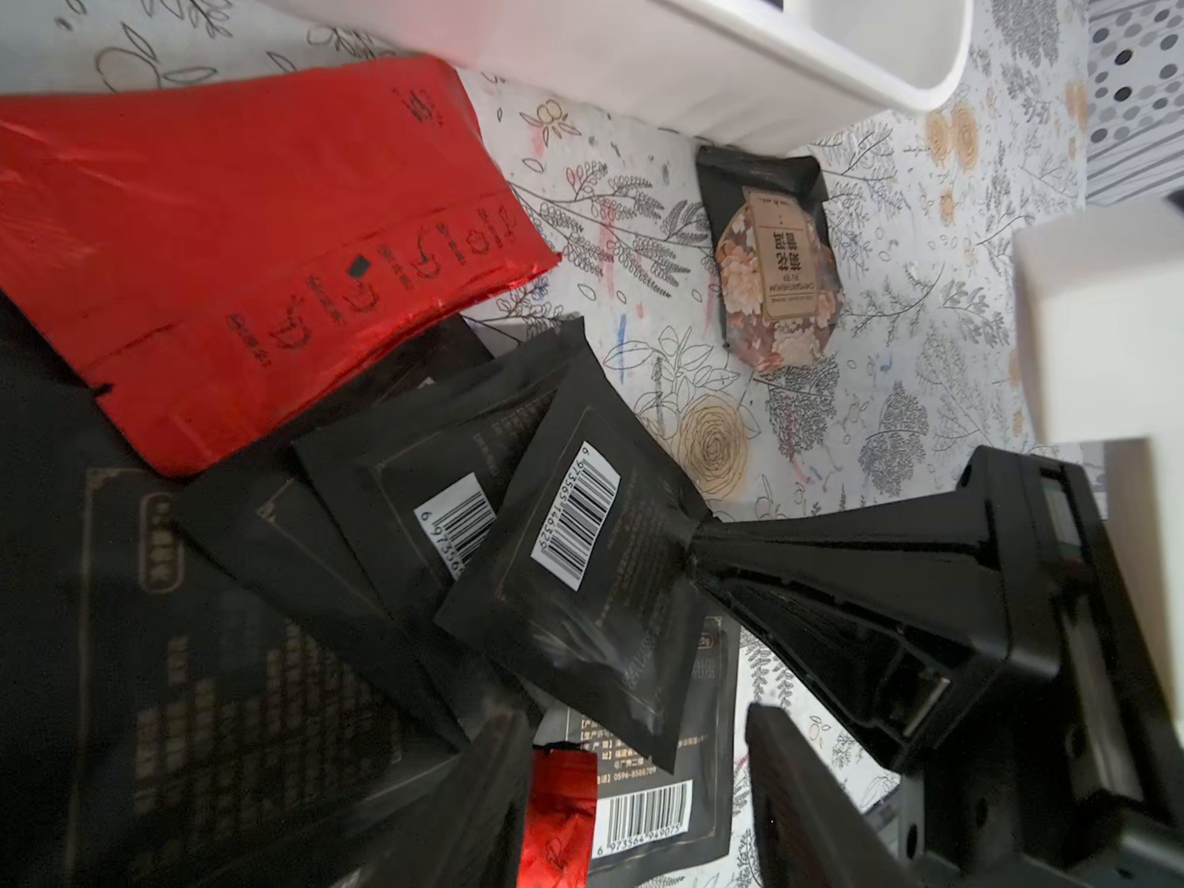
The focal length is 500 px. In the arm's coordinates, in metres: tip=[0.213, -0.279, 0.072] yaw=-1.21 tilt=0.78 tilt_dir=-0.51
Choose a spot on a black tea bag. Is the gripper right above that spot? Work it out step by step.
Black tea bag: pixel (574, 599)
Where the gripper would land: (556, 676)
Error right in the image ≈ 0.008 m
Error up in the image ≈ 0.015 m
Image right, in the arm's axes = (cos(yaw), sin(yaw)) = (cos(-1.21), sin(-1.21)) = (0.353, -0.936)
Image up, in the arm's axes = (-sin(yaw), cos(yaw)) = (0.936, 0.353)
Move = error right × image right + error up × image up = 0.008 × (0.353, -0.936) + 0.015 × (0.936, 0.353) = (0.017, -0.002) m
Target = tip + move = (0.213, -0.279) + (0.017, -0.002) = (0.230, -0.281) m
Distance to move = √(0.017² + (-0.002)²) = 0.017 m
Lined up (within 0.02 m)? 0.017 < 0.02, so yes
